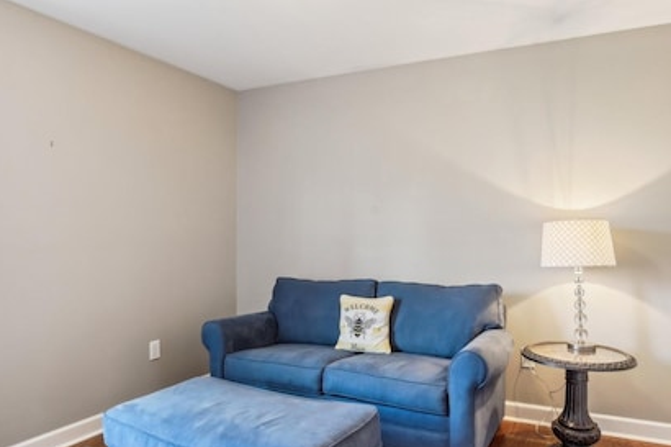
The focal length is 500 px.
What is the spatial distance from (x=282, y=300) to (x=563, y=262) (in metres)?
1.92

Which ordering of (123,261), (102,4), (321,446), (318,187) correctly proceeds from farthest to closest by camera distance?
1. (318,187)
2. (123,261)
3. (102,4)
4. (321,446)

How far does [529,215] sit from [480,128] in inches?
26.7

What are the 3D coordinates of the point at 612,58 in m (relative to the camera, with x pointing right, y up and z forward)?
(1.71, 1.02, 3.02)

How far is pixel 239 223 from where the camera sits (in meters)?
4.37

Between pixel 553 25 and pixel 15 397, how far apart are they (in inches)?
144

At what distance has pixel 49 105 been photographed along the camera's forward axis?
115 inches

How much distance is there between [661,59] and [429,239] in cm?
180

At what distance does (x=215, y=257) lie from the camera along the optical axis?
4132mm

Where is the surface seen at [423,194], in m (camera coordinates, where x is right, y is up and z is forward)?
(0.64, 0.21, 3.60)

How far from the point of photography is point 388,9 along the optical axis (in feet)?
9.07

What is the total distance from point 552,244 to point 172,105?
9.14ft

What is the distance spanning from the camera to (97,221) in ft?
10.5

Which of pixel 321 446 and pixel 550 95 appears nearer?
pixel 321 446

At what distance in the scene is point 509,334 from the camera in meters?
2.96

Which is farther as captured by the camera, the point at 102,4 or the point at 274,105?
the point at 274,105

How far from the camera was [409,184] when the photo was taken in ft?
12.0

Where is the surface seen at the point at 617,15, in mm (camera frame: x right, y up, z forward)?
(1610, 1184, 2786)

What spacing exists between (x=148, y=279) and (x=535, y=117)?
2828 millimetres

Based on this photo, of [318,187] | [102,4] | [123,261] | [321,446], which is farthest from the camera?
[318,187]

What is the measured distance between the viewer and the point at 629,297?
296cm

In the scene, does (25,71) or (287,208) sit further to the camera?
(287,208)

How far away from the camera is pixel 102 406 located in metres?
3.21
